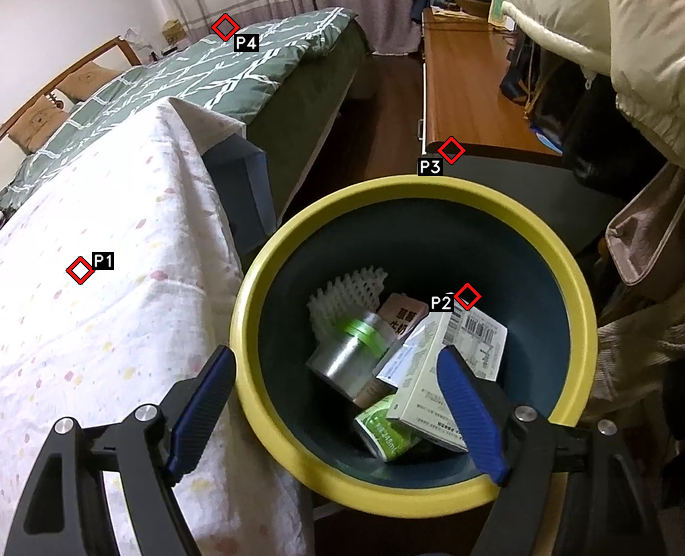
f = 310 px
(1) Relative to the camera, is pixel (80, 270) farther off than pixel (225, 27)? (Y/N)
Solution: N
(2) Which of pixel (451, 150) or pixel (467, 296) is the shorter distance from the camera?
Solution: pixel (467, 296)
